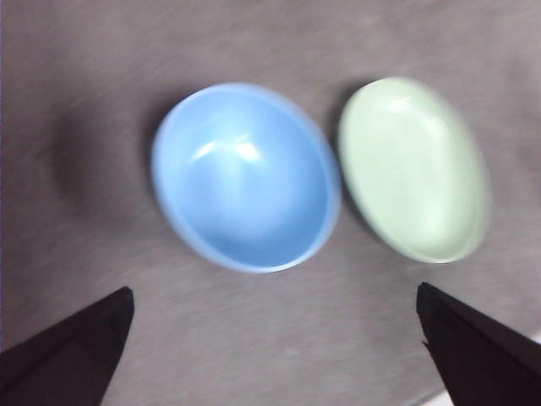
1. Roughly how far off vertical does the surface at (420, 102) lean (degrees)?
59
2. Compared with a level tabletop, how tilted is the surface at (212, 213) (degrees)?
11
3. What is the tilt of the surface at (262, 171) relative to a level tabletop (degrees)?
18
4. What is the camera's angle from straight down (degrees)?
31
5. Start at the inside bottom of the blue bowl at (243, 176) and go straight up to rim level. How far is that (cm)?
4.7
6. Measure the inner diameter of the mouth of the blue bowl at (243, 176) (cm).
13.3
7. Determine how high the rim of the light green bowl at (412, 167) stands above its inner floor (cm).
1.8
